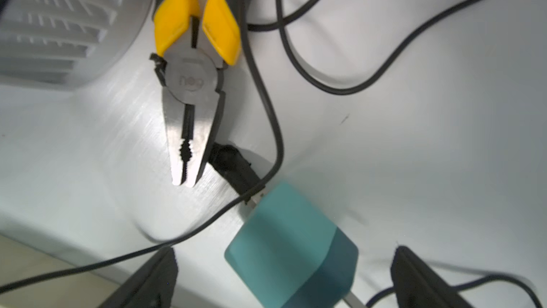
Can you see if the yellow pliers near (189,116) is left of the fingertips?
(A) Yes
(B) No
A
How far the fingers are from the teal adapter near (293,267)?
0.5cm
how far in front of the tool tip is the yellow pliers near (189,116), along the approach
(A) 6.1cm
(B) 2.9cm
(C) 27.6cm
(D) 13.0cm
B
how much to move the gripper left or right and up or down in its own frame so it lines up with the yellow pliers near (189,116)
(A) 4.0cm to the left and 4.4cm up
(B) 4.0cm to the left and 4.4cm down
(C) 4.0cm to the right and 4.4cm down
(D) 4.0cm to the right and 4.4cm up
A
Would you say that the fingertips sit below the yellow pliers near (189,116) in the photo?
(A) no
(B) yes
B
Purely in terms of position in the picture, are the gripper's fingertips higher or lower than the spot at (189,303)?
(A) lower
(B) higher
B
